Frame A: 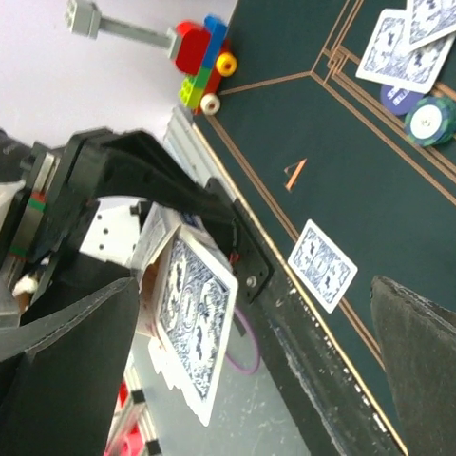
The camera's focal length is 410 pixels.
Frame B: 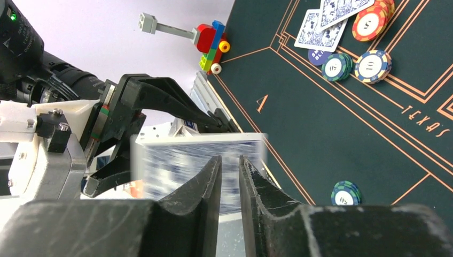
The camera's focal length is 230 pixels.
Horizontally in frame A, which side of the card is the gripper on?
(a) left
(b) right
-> (a) left
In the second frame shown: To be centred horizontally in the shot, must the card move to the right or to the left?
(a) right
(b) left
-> (b) left
